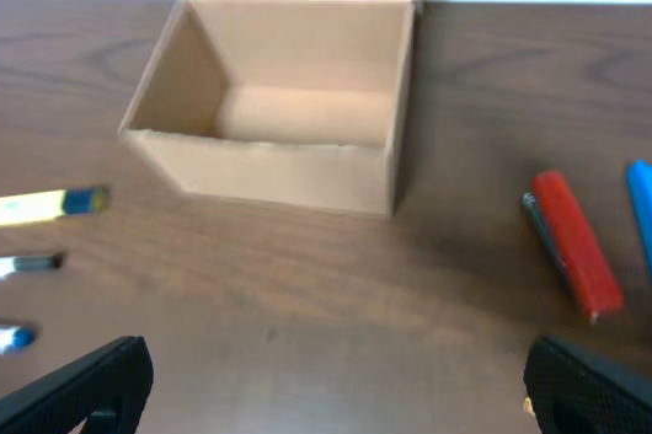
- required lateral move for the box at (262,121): left
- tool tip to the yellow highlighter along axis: 26 cm
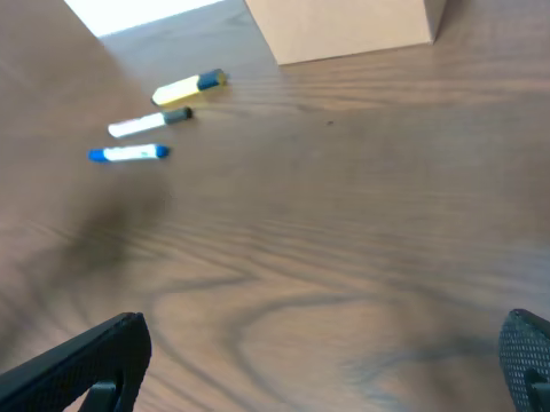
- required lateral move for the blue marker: left
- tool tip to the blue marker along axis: 35 cm
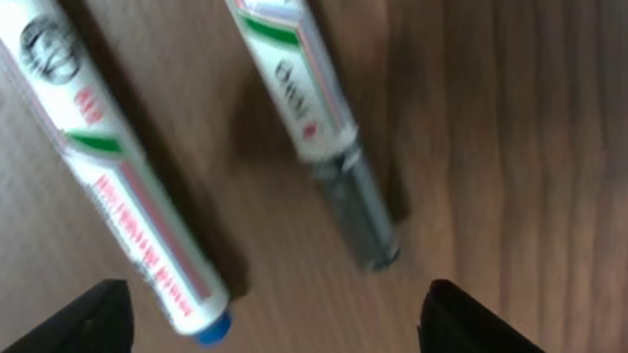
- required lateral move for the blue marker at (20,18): left
